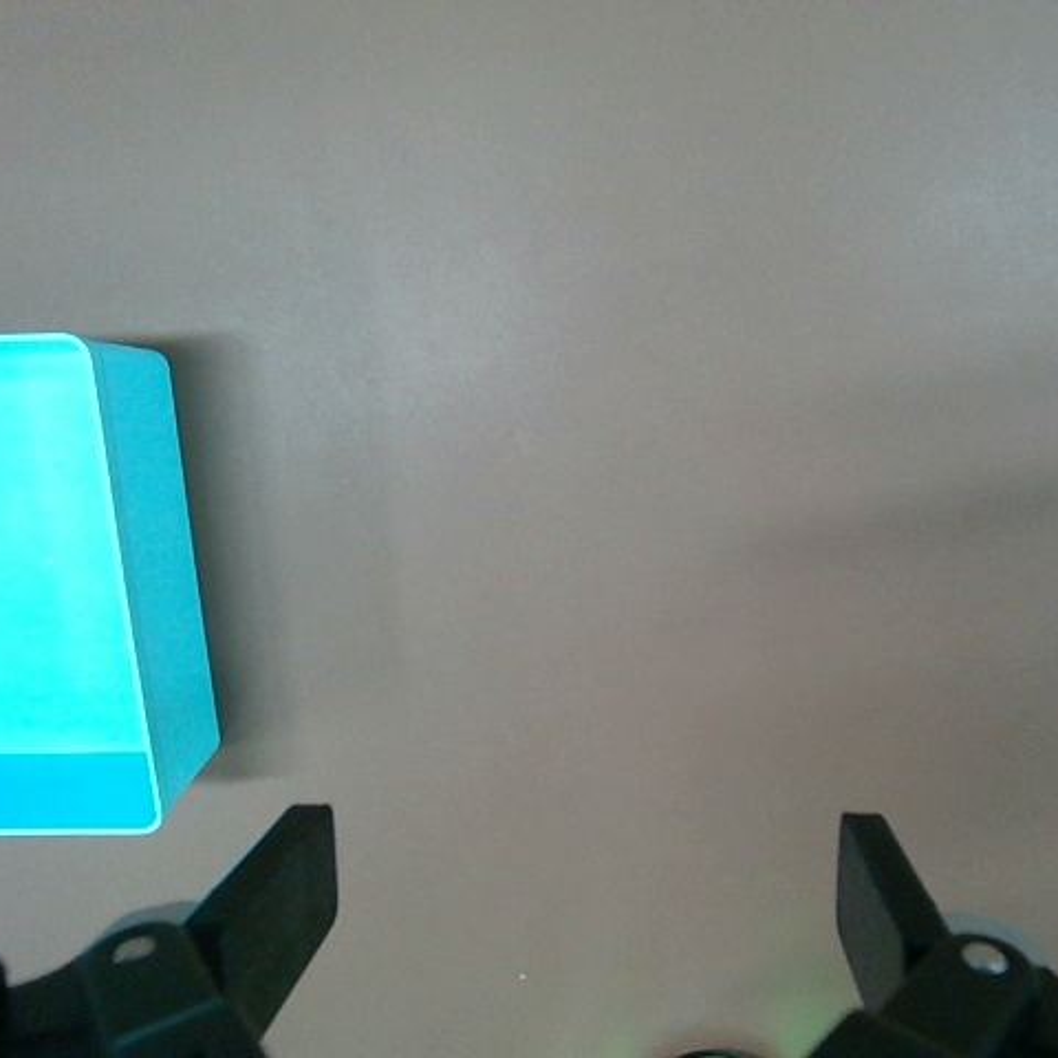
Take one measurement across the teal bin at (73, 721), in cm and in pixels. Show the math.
Physical size ≈ 33.3 cm
Edge pixels: (73, 338), (73, 832)
Apparent size = 832 − 338 = 494 px
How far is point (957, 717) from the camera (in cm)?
64.1
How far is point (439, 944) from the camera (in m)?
0.687
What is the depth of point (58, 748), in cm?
65.3
